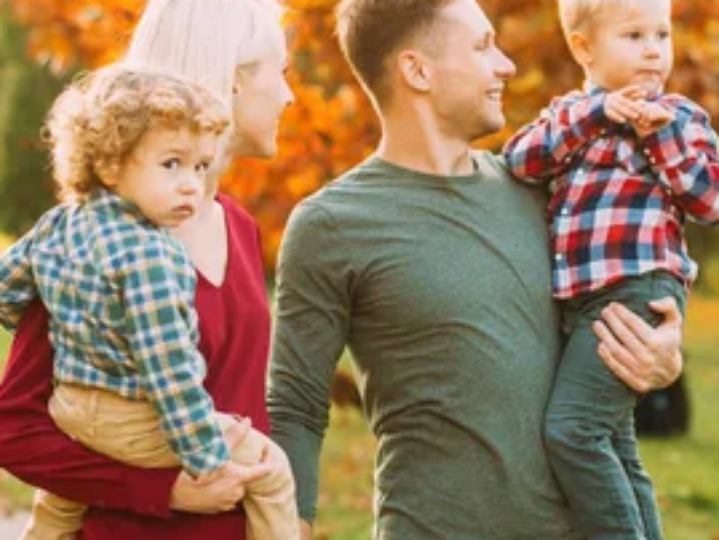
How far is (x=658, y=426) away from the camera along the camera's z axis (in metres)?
10.8

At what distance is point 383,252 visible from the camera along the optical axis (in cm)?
276

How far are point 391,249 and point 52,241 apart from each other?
605 millimetres

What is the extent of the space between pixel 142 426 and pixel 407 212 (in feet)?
2.08

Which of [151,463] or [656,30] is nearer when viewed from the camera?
[151,463]

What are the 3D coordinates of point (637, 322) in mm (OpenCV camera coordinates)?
(500, 94, 2754)

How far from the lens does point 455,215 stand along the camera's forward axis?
2803mm

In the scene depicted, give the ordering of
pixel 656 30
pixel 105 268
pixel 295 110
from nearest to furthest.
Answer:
pixel 105 268 < pixel 656 30 < pixel 295 110

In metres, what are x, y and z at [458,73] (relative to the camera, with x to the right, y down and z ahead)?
(0.18, -0.36, 2.81)

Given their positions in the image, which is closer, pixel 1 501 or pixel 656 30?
pixel 656 30

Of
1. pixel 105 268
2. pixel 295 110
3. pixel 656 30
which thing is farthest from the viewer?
pixel 295 110

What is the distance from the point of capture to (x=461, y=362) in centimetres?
273

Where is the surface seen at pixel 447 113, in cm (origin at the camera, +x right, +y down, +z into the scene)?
(16, -29, 282)

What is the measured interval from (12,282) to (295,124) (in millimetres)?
5563

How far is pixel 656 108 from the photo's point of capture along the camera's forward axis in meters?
2.85

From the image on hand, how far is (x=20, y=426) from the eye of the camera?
252 cm

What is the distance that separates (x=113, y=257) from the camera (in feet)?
7.90

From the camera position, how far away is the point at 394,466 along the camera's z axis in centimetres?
283

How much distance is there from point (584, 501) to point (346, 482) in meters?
6.29

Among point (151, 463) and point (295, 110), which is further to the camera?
point (295, 110)

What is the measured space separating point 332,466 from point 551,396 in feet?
22.4

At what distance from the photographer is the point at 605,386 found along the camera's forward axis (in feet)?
8.98

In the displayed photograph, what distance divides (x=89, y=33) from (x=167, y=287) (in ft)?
19.8
